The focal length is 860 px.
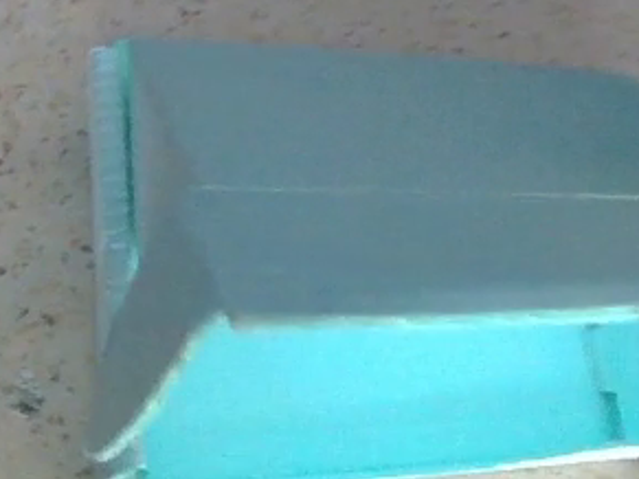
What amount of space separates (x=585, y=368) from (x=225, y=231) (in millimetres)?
179

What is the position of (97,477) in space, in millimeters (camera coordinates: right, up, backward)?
(-52, -56, -202)

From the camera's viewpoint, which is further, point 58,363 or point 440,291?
point 58,363

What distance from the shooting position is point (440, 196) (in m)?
0.123

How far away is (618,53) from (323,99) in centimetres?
17.8

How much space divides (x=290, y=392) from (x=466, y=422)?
1.95 inches

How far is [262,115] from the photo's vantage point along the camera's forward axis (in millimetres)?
155

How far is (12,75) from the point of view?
9.23 inches

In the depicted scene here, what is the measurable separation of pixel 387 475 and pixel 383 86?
0.097 m

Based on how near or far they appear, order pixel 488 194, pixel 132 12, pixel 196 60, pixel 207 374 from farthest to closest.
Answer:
pixel 132 12
pixel 207 374
pixel 196 60
pixel 488 194

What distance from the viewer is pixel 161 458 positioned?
20.6 centimetres

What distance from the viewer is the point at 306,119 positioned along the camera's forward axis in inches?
6.12

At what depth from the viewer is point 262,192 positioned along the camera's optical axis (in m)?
0.116

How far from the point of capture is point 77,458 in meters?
0.204

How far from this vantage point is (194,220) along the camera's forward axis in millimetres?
105

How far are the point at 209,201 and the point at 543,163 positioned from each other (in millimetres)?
65

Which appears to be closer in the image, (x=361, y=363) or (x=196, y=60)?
(x=196, y=60)

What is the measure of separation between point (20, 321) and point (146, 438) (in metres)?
0.043

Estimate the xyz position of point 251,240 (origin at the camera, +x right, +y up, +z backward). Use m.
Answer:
(-0.008, 0.000, -0.100)

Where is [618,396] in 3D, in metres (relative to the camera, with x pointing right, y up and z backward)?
(0.084, -0.044, -0.245)

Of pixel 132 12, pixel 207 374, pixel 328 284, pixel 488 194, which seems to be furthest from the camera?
pixel 132 12

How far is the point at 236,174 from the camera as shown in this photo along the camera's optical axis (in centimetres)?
12.2
